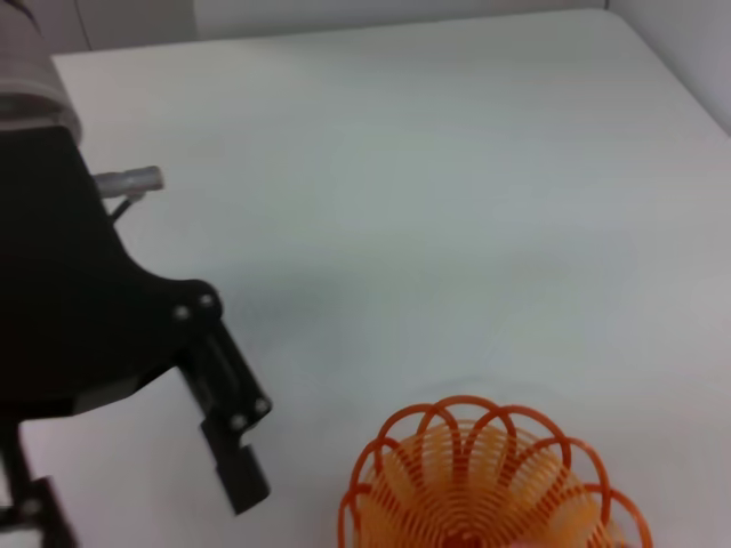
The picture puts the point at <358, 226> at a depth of 47 centimeters.
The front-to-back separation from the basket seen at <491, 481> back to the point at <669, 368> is 7 centimeters.
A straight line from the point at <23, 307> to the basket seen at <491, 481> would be 22 centimeters long.
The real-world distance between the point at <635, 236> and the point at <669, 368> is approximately 11 centimeters.
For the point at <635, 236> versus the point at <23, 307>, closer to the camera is the point at <23, 307>.
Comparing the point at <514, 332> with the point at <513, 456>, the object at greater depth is the point at <514, 332>.
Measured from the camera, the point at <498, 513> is 32 centimeters away.
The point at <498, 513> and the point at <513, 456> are 3 centimeters apart.
